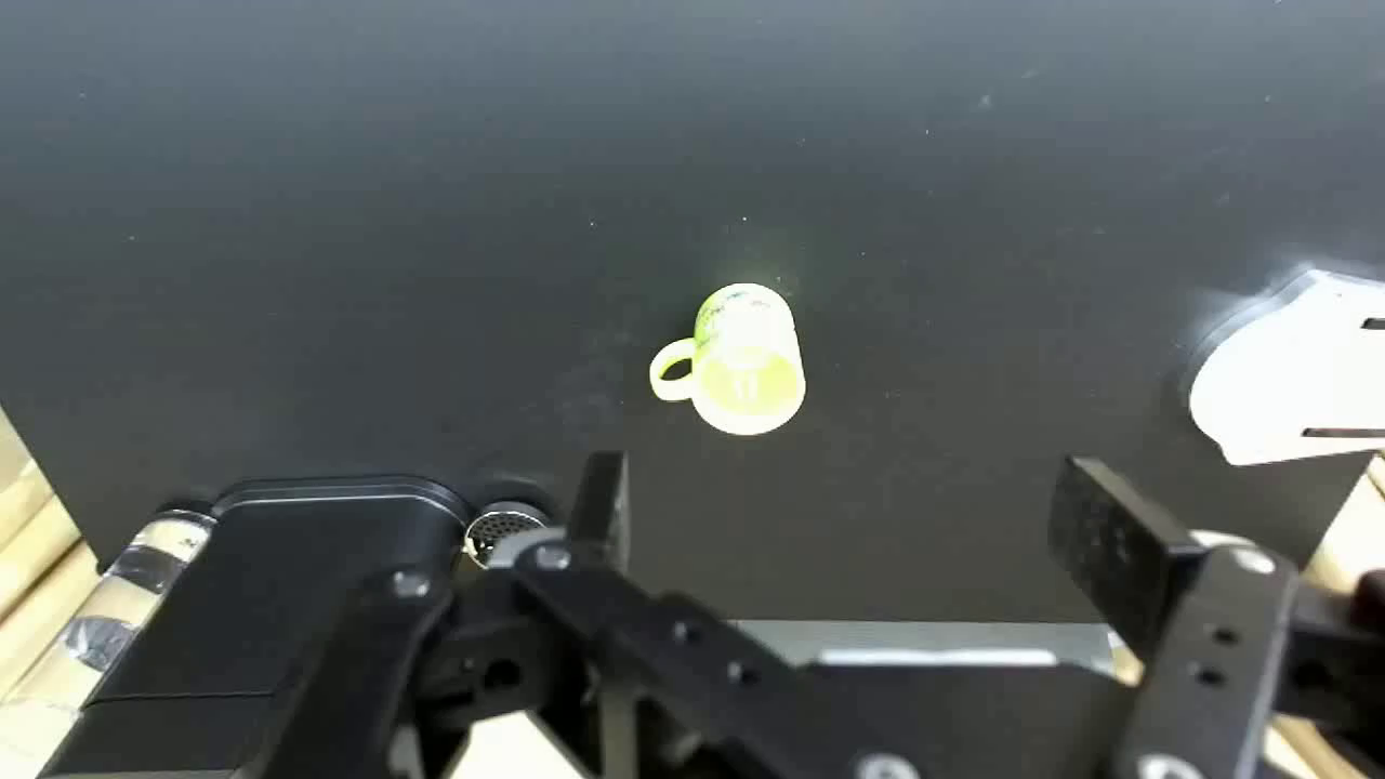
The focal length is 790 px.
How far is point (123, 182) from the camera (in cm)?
61.9
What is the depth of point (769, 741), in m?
0.07
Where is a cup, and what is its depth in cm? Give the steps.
Location: (742, 385)
Edge pixels: (698, 413), (790, 312)
Apparent size = sqrt((790 - 698)**2 + (413 - 312)**2) = 137 px
Real size ~ 11.2 cm
Depth = focal length * real size / apparent size = 790 * 11.2 / 137 = 64.6 cm
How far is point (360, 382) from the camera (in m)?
0.73
